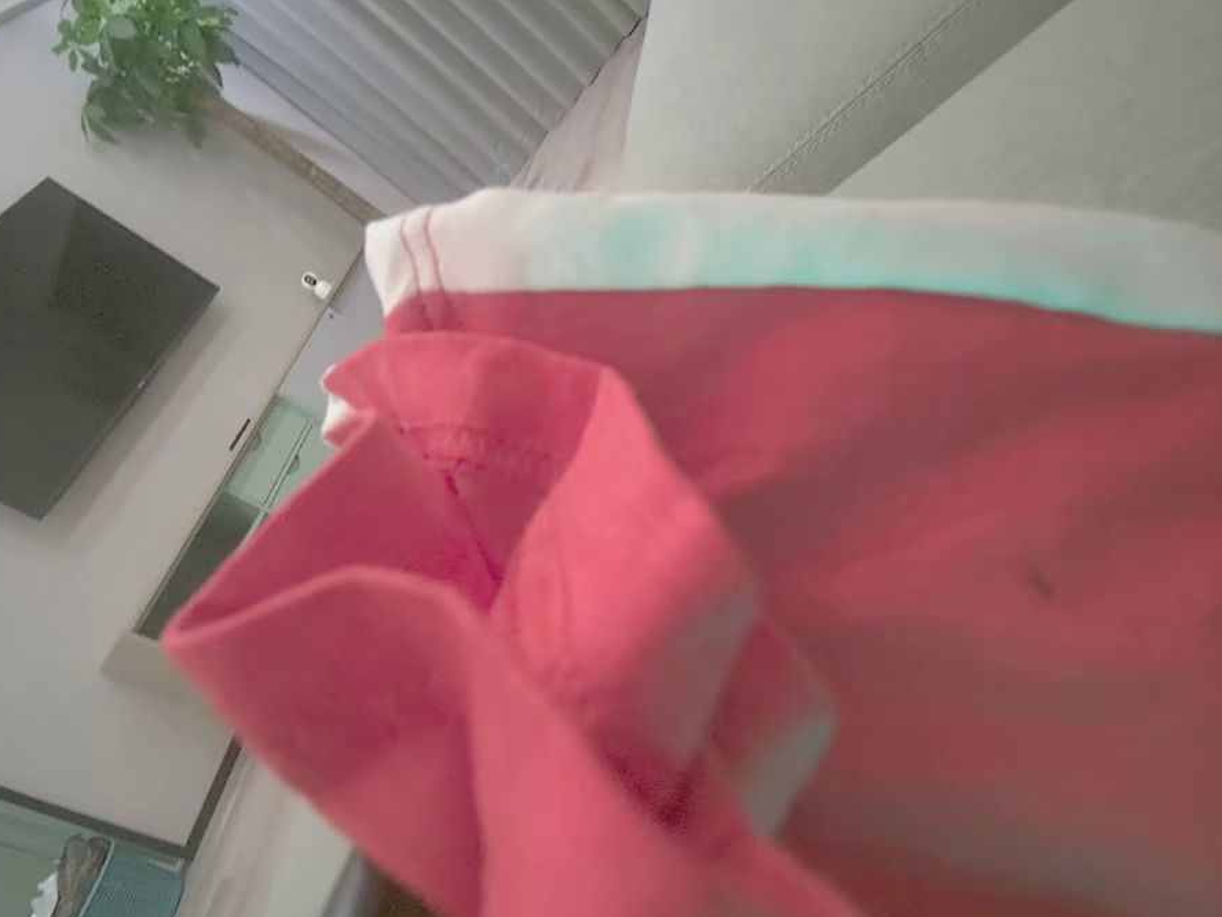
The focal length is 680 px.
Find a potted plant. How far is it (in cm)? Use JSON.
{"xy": [143, 35], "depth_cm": 269.7}
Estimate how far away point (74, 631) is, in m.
2.08
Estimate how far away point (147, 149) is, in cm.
290.0
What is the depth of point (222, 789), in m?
2.15
